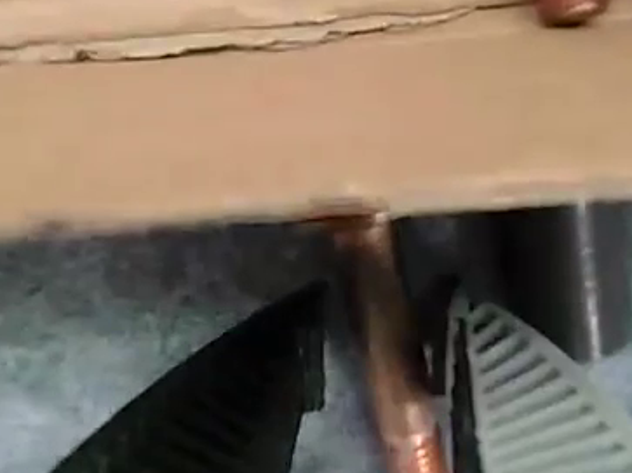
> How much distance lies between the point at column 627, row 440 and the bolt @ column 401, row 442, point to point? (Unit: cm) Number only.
3.1
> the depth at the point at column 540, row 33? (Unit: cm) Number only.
9.1
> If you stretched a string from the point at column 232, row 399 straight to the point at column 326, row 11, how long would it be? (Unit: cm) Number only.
5.0
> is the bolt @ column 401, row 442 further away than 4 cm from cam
yes
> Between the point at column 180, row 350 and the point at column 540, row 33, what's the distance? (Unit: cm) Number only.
6.6
